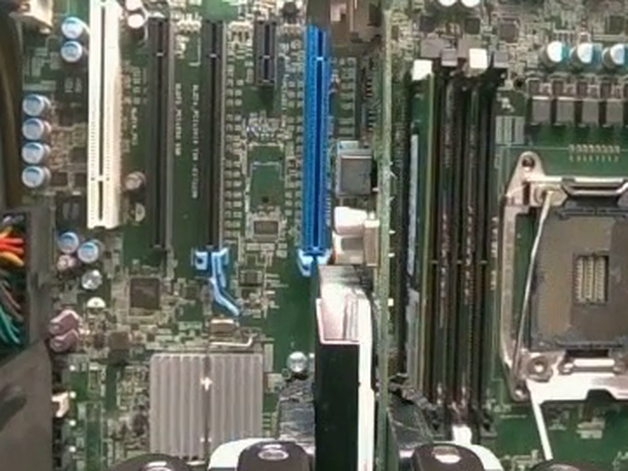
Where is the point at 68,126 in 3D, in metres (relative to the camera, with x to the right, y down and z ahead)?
(-0.096, -0.043, 0.266)

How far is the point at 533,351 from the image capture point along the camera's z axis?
0.934ft

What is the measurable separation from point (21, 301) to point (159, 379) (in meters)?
0.06

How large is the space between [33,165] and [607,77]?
23.3 cm

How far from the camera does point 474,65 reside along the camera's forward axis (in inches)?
10.03

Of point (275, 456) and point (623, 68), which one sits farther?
point (623, 68)

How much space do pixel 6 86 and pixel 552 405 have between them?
25.4 cm

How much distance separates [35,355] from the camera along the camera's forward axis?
24.0cm

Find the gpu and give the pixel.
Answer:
(341,390)

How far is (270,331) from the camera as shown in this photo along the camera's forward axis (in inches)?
11.03

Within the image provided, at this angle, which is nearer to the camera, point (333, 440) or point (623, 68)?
point (333, 440)

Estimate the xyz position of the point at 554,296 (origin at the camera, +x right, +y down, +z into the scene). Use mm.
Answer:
(99, 25, 284)

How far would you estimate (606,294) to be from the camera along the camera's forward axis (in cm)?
28.6

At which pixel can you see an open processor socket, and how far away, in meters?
(594, 268), 0.286 meters

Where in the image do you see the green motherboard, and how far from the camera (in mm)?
(254,199), 275 mm

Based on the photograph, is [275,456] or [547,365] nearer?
[275,456]

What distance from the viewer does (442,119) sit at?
270 mm

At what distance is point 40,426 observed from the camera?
24.3 cm

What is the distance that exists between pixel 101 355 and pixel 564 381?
0.19 m

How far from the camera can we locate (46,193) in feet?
0.88
